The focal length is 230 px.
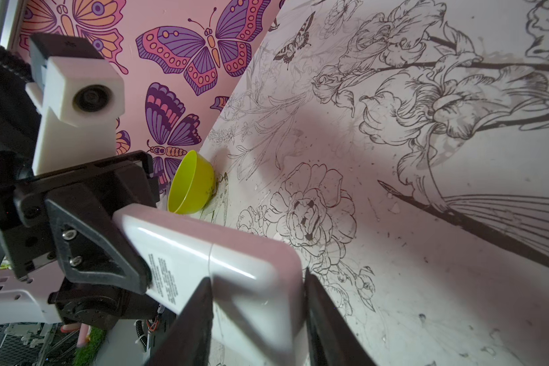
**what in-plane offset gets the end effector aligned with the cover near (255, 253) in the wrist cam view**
0.0 in right and 0.8 in up

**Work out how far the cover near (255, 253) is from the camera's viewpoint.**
around 3.4 in

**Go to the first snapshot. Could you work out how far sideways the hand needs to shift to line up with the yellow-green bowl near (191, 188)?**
4.0 in left

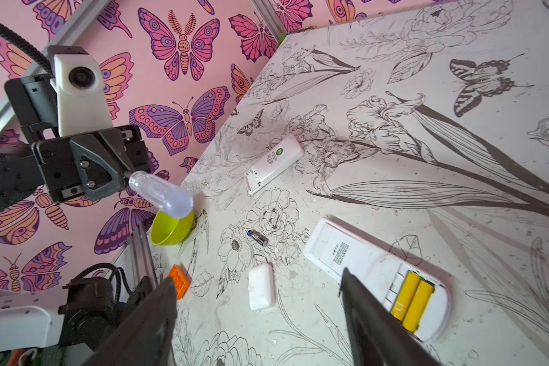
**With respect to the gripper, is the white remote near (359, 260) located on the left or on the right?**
right

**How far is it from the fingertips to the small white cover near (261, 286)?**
around 9.8 in

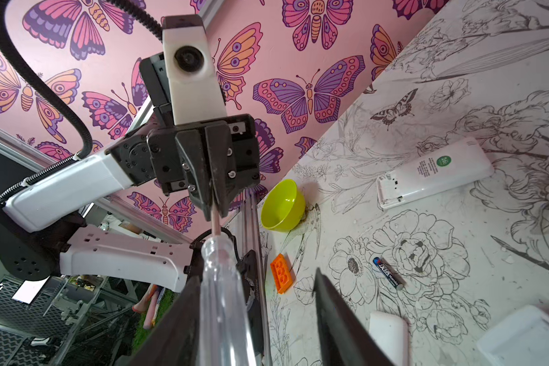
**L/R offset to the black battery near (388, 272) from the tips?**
6.4 in right

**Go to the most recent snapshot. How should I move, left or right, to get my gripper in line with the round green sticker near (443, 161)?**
right

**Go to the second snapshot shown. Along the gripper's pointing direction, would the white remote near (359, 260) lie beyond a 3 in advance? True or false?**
true

